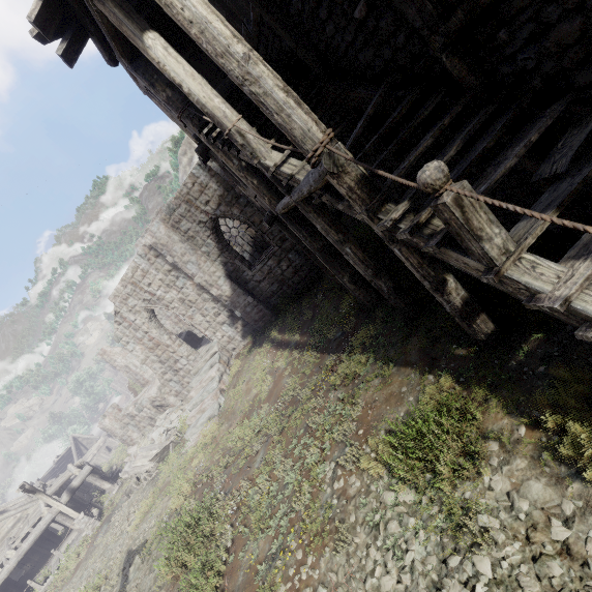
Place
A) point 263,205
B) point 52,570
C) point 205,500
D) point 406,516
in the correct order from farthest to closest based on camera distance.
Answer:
point 52,570, point 263,205, point 205,500, point 406,516

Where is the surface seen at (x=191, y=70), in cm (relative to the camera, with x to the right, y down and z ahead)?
(-189, -408, 605)

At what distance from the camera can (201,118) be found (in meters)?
8.17

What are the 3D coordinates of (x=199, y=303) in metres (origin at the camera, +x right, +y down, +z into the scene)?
(-5.21, 0.43, 17.72)

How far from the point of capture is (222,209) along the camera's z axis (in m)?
15.4

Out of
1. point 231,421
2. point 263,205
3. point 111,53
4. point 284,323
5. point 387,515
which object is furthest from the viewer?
point 284,323

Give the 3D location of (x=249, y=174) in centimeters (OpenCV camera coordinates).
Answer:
(-119, -311, 851)

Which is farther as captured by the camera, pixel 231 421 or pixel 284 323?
pixel 284 323

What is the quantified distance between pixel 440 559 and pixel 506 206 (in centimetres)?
380

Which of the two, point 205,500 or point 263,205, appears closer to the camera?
point 205,500

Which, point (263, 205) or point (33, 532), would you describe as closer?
point (263, 205)

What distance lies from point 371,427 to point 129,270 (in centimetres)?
1561

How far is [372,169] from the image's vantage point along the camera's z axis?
12.5ft

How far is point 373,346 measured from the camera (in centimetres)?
797

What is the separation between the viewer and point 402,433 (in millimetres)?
5417

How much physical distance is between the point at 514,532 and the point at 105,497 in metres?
26.0

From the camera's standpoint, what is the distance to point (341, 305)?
39.7 ft

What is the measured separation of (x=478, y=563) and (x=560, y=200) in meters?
3.73

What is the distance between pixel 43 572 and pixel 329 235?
26536 millimetres

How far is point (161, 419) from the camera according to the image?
68.1 feet

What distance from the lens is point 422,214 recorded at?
3903mm

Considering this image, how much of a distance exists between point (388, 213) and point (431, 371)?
10.0ft

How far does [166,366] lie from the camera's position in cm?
1986
